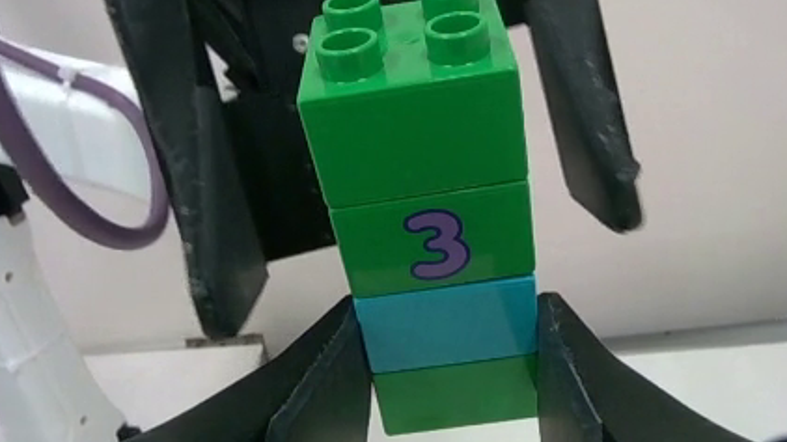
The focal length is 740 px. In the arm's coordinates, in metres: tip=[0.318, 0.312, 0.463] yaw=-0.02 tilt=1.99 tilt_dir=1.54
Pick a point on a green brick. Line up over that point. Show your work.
Green brick: pixel (414, 116)
Going straight down, the gripper lands at: (457, 309)
Offset right in the picture: about -0.003 m
Offset up in the picture: about -0.023 m (measured parallel to the ground, though from here the point appears above the landing spot)
Picture right, in the arm's axes = (cos(yaw), sin(yaw)) = (cos(-0.02), sin(-0.02)) = (1.000, -0.020)
Picture up, in the arm's axes = (-sin(yaw), cos(yaw)) = (0.020, 1.000)
Move = offset right * picture right + offset up * picture up = -0.003 * (1.000, -0.020) + (-0.023) * (0.020, 1.000) = (-0.003, -0.023) m
Goal = tip + move = (0.318, 0.312) + (-0.003, -0.023) = (0.315, 0.289) m
Length of the move = sqrt((-0.003)^2 + (-0.023)^2) = 0.023 m
Lined up before moving (within 0.02 m)? 0.023 >= 0.02, so no
